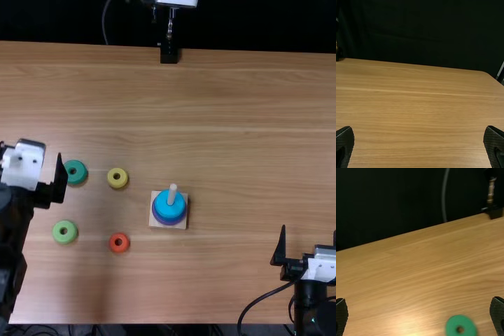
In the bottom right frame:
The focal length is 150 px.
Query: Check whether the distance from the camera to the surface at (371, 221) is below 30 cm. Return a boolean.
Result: false
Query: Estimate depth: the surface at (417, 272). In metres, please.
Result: The camera is 0.418 m from the surface at (417, 272).
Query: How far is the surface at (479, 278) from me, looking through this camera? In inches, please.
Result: Estimated at 14.4 in.
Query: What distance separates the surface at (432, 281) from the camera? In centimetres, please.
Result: It's roughly 38.8 cm from the lens.
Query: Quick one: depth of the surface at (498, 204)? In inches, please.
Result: Approximately 19.5 in.
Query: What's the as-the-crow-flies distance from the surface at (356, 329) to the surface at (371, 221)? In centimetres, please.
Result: That's roughly 40.2 cm.
